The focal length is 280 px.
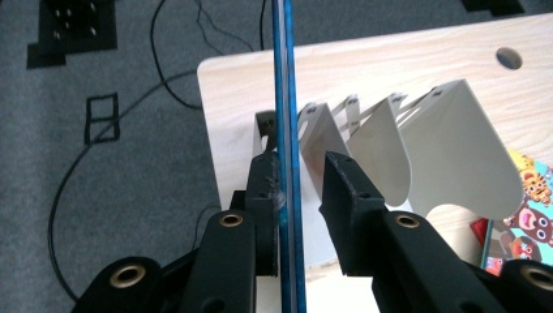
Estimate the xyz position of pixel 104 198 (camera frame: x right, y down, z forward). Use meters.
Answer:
(-0.594, 0.146, 0.976)

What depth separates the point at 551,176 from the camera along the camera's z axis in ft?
1.331

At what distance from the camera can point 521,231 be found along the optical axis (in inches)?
14.58

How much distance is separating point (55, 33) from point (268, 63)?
47.81 inches

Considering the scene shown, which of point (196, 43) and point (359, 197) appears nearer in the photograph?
point (359, 197)

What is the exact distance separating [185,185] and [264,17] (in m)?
0.857

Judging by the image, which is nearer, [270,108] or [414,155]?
[414,155]

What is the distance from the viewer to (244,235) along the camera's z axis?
67 millimetres

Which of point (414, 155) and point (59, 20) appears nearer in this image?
point (414, 155)

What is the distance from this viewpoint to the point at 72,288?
87.8 cm

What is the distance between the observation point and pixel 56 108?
106.4 cm

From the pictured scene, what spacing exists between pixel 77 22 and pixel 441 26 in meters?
1.699

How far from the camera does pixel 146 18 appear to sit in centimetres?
124.4

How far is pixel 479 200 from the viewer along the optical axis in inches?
11.18

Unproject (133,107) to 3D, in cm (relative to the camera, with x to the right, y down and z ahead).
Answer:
(-55.4, -19.1, 109.5)

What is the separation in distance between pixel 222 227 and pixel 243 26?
1380 mm

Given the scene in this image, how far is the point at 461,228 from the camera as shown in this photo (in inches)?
15.61

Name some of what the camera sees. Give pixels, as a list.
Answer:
- book [287,131]
